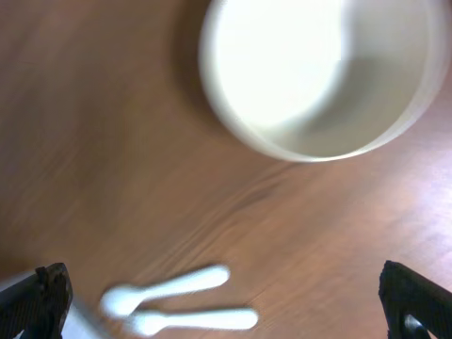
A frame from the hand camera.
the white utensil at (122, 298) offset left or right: left by 11.4 cm
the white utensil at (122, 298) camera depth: 36.1 cm
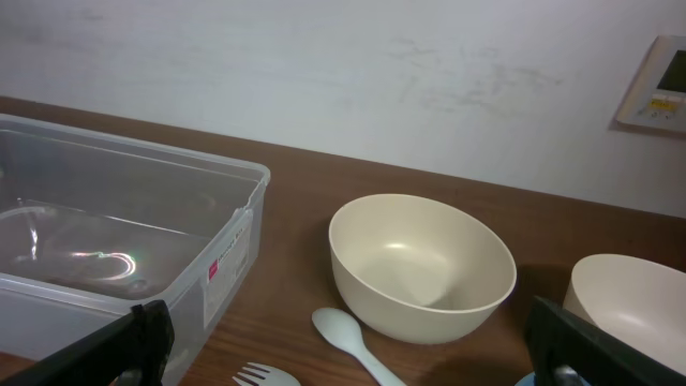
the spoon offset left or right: left by 0.3 cm
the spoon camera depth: 29.4 cm
